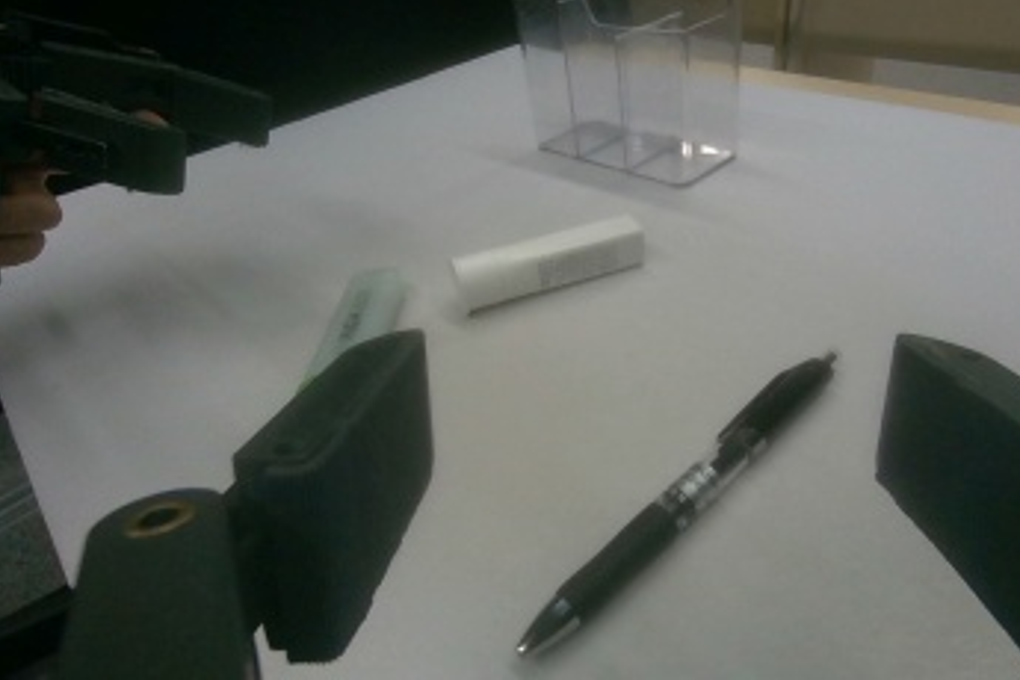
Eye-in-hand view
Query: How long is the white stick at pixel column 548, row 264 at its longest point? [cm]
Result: 8.8
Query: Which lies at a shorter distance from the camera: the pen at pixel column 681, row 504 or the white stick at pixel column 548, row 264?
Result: pen
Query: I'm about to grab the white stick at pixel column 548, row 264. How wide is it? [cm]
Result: 2.4
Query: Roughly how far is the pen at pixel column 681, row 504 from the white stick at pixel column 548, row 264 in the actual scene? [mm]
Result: 137
